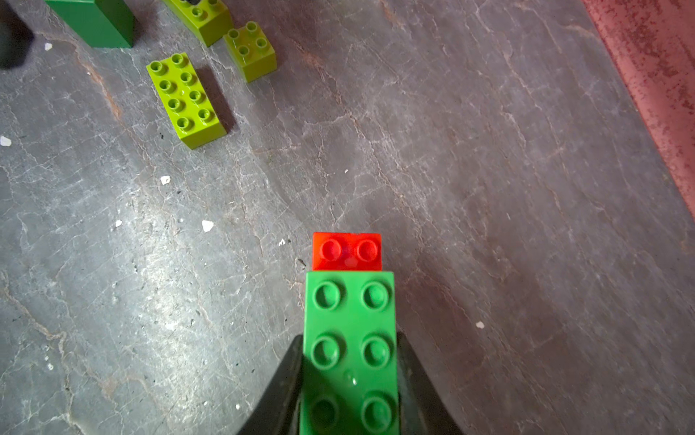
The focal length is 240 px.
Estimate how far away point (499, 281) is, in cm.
22.2
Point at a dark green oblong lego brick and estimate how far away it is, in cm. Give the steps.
Location: (348, 367)
Opposite edges: (303, 352), (395, 352)
Span in the image = 395 − 303 = 92 px
Physical span ≈ 3.0 cm
Depth = focal length × physical span ÷ span in the image = 240 × 3.0 ÷ 92 = 7.8 cm
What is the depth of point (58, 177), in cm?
18.5
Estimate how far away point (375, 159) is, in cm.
22.5
